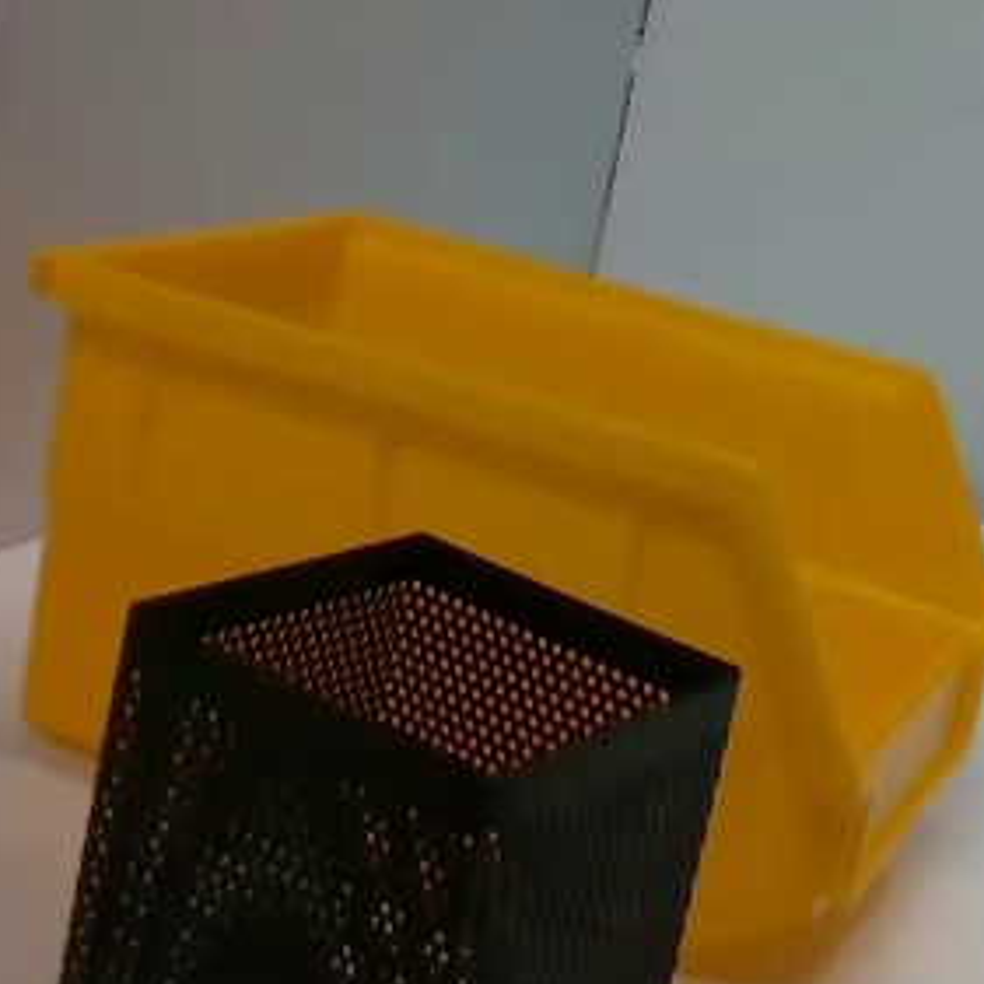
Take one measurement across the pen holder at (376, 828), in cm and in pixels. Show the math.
Physical size ≈ 9.7 cm
Opposite edges: (99, 771), (695, 881)
Apparent size = √((695 - 99)² + (881 - 771)²) = 606 px
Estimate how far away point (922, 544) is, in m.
0.57
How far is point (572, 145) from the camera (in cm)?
91.0
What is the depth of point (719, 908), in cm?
46.2
